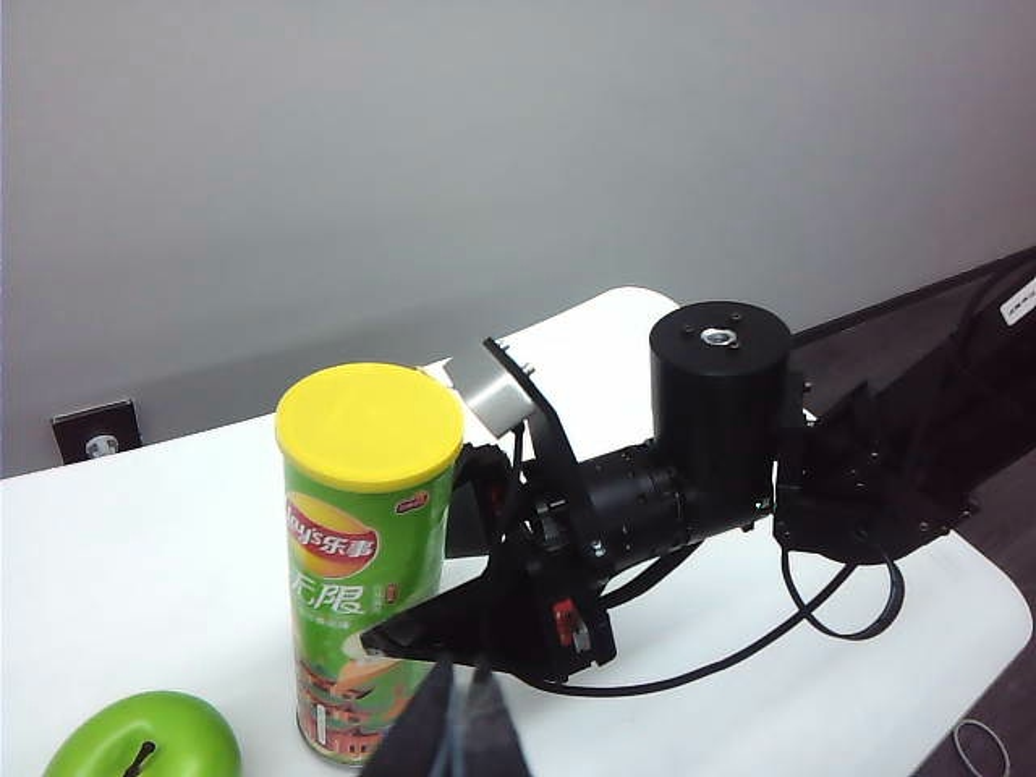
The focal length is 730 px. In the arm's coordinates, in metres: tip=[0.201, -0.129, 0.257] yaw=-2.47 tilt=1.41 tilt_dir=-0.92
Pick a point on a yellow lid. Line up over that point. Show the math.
Yellow lid: pixel (365, 428)
Spot straight below the gripper: below the image
Error right in the image ≈ -0.042 m
Error up in the image ≈ 0.157 m
Image right, in the arm's axes = (cos(yaw), sin(yaw)) = (cos(-2.47), sin(-2.47)) = (-0.783, -0.622)
Image up, in the arm's axes = (-sin(yaw), cos(yaw)) = (0.622, -0.783)
Move = error right · image right + error up · image up = -0.042 · (-0.783, -0.622) + 0.157 · (0.622, -0.783) = (0.131, -0.097) m
Goal = tip + move = (0.201, -0.129) + (0.131, -0.097) = (0.332, -0.226) m
Distance to move = √(0.131² + (-0.097)²) = 0.163 m
Already lined up (within 0.02 m)? 0.163 ≥ 0.02, so no
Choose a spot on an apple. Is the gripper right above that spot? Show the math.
Apple: pixel (159, 732)
Spot straight below the gripper: below the image
Error right in the image ≈ -0.121 m
Error up in the image ≈ 0.105 m
Image right, in the arm's axes = (cos(yaw), sin(yaw)) = (cos(-2.47), sin(-2.47)) = (-0.783, -0.622)
Image up, in the arm's axes = (-sin(yaw), cos(yaw)) = (0.622, -0.783)
Move = error right · image right + error up · image up = -0.121 · (-0.783, -0.622) + 0.105 · (0.622, -0.783) = (0.160, -0.007) m
Goal = tip + move = (0.201, -0.129) + (0.160, -0.007) = (0.361, -0.136) m
Distance to move = √(0.160² + (-0.007)²) = 0.160 m
Lined up (within 0.02 m)? 0.160 ≥ 0.02, so no
